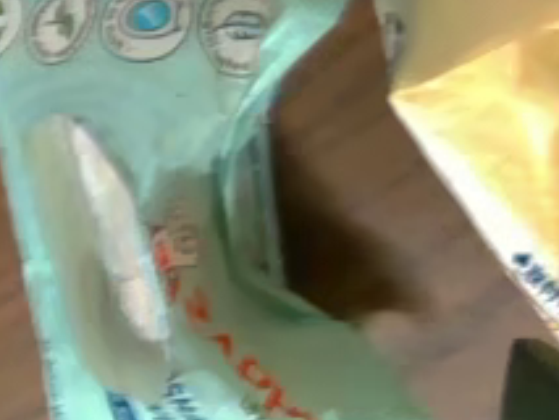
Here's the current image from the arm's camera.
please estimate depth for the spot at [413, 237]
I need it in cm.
17 cm

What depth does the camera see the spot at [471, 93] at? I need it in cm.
12 cm

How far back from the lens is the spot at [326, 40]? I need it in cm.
16 cm

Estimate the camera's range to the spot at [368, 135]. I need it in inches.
6 in

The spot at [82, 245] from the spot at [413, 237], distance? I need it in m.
0.07 m

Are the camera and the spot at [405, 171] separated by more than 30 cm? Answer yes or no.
no

